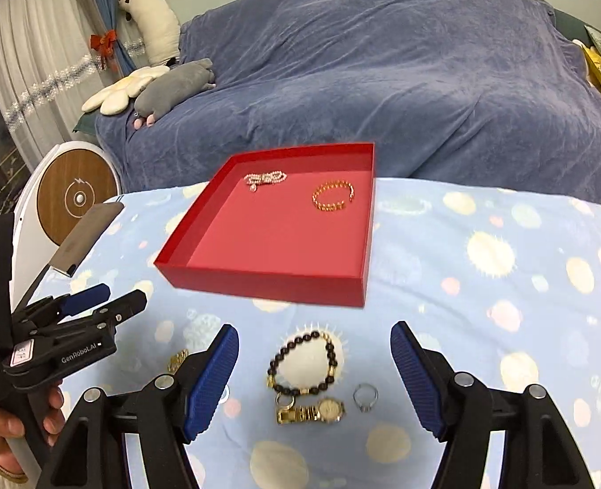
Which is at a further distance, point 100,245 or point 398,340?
point 100,245

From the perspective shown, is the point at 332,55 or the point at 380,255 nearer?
the point at 380,255

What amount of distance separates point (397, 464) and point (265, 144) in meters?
0.881

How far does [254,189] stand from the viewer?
0.434 meters

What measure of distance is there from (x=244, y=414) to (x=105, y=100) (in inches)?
58.12

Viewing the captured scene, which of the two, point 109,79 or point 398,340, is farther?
point 109,79

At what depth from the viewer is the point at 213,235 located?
1.251 feet

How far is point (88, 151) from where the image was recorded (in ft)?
3.006

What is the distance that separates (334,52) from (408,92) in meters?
0.460

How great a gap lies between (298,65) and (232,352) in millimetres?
1183

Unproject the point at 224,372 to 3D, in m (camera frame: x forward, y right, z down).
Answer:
(0.093, -0.029, 0.048)

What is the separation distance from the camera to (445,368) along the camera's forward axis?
2.99 inches

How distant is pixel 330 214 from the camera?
1.164 ft

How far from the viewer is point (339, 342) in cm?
23.5

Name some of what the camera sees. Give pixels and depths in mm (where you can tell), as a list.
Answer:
- pearl necklace [264, 178]
- red tray [264, 283]: 257 mm
- grey phone [87, 236]: 466 mm
- gold bead bracelet [333, 196]
- gold watch [312, 412]: 193 mm
- dark bead bracelet [304, 364]

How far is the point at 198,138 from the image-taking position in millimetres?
911

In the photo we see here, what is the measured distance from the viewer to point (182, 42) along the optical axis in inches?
48.39

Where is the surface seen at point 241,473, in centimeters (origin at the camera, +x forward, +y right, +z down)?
(16.3, -5.2, 18.8)
